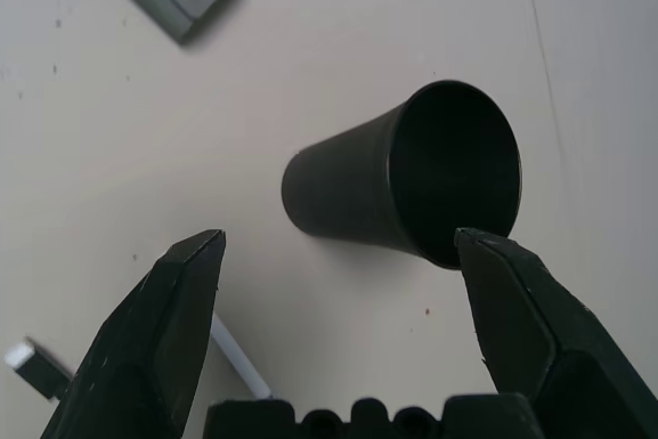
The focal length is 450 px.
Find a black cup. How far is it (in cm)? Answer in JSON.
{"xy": [429, 169], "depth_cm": 23.7}
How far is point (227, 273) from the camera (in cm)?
26.0
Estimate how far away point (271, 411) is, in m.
0.062
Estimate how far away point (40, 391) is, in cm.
20.7
